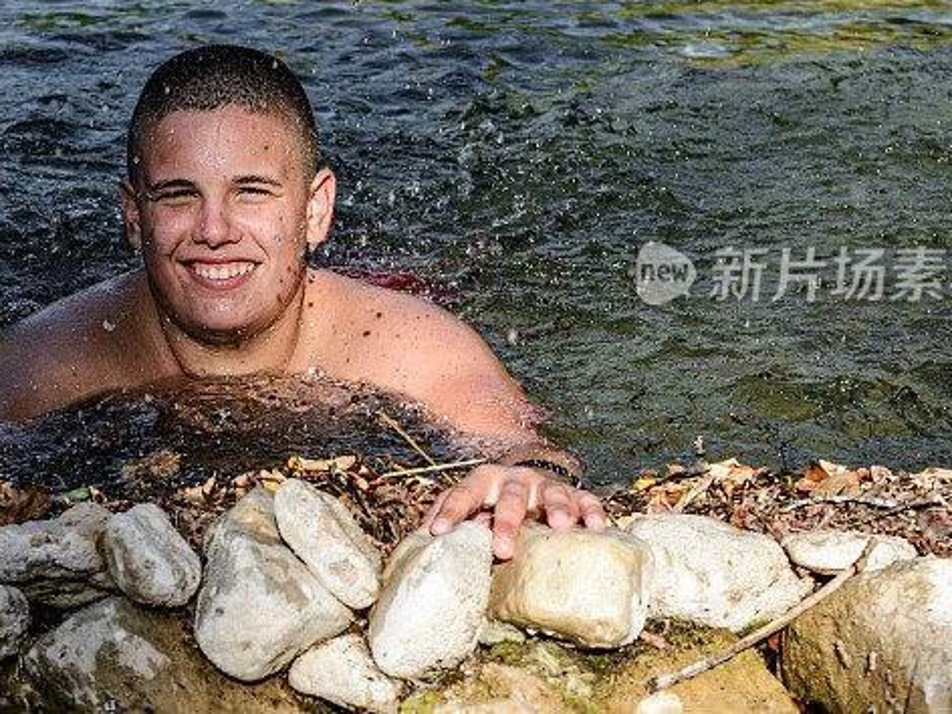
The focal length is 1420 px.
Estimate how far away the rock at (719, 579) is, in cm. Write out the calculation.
Edges: (626, 526), (812, 585)
True size ≈ 41.4 cm
Size in pixels = √((812 − 626)² + (585 − 526)²) = 195 px
Distance = focal length × true size ÷ size in pixels = 1420 × 41.4 ÷ 195 = 301.5 cm
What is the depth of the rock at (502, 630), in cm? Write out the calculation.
Edges: (482, 626), (525, 641)
True size ≈ 9.6 cm
Size in pixels = √((525 − 482)² + (641 − 626)²) = 46 px
Distance = focal length × true size ÷ size in pixels = 1420 × 9.6 ÷ 46 = 296.3 cm
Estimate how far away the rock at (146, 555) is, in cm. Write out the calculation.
Edges: (152, 504), (152, 606)
True size ≈ 21.6 cm
Size in pixels = 606 − 504 = 102 px
Distance = focal length × true size ÷ size in pixels = 1420 × 21.6 ÷ 102 = 300.7 cm
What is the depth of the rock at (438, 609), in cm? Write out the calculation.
Edges: (424, 528), (424, 678)
True size ≈ 30.5 cm
Size in pixels = 678 − 528 = 150 px
Distance = focal length × true size ÷ size in pixels = 1420 × 30.5 ÷ 150 = 288.7 cm
